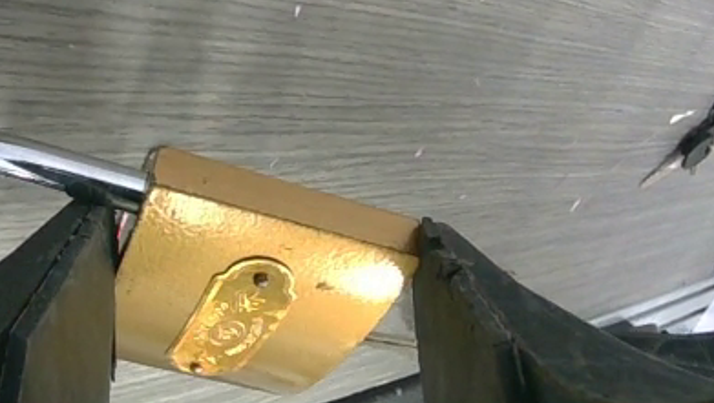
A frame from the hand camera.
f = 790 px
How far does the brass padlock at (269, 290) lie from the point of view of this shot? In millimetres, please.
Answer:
The camera is 145 mm from the brass padlock at (269, 290).
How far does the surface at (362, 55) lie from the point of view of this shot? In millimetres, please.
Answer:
The camera is 237 mm from the surface at (362, 55).
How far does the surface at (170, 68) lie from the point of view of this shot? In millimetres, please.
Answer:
The camera is 191 mm from the surface at (170, 68).
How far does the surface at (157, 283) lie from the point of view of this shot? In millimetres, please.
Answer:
The camera is 139 mm from the surface at (157, 283).
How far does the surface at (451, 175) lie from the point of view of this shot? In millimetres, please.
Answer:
The camera is 316 mm from the surface at (451, 175).
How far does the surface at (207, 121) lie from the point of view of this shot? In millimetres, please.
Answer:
The camera is 210 mm from the surface at (207, 121).
